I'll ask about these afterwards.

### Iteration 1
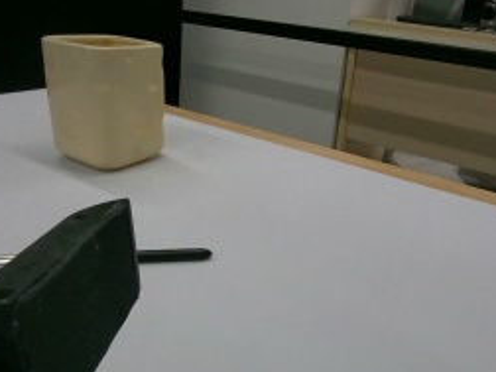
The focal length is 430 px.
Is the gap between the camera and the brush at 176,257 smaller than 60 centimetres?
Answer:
Yes
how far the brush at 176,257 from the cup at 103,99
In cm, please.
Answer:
16.8 centimetres
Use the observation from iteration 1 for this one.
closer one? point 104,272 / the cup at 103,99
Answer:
Point 104,272
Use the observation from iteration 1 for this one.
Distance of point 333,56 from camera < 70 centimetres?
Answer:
No

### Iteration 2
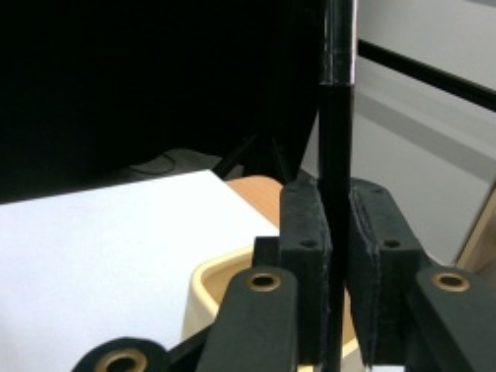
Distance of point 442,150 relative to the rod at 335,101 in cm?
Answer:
139.0 centimetres

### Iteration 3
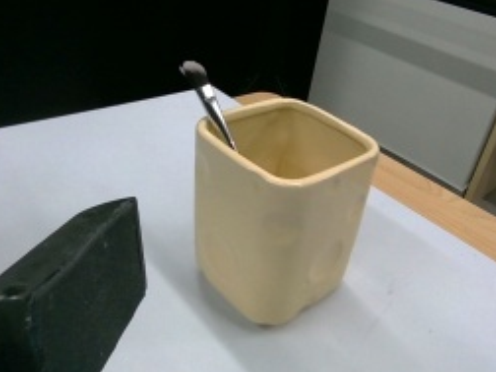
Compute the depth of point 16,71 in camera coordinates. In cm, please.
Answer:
118.4 centimetres
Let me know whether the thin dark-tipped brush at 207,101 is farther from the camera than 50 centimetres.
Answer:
No

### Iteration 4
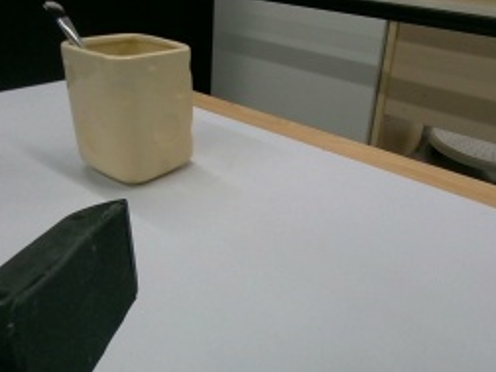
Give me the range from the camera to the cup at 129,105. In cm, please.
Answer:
33.6 centimetres
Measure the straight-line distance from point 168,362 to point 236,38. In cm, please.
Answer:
169.2 centimetres
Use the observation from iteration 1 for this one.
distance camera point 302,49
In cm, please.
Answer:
154.4 centimetres
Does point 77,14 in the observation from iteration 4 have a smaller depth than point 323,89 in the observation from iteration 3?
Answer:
Yes
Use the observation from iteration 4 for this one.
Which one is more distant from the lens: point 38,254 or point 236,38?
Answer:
Point 236,38
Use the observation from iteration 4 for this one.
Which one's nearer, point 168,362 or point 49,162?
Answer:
Point 168,362
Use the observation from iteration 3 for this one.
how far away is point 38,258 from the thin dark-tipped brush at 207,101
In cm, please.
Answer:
18.0 centimetres
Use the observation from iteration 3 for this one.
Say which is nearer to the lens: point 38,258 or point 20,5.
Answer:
Point 38,258
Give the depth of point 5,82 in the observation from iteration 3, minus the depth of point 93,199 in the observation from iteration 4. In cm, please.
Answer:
82.3 centimetres
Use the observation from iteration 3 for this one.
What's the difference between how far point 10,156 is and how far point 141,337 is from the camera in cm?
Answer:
14.3 centimetres
